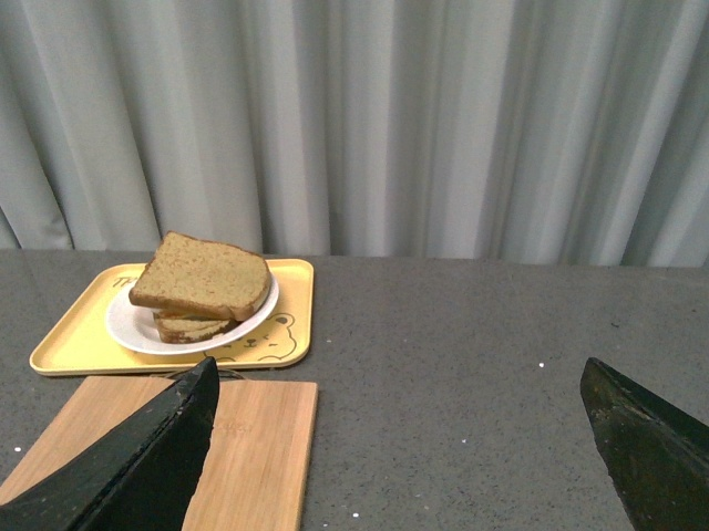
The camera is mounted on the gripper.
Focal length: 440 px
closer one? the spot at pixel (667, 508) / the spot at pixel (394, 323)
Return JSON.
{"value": "spot at pixel (667, 508)"}
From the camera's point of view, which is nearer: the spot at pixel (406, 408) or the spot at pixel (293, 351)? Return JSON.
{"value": "spot at pixel (406, 408)"}
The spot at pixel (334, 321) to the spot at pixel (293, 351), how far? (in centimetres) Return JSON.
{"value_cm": 7.6}
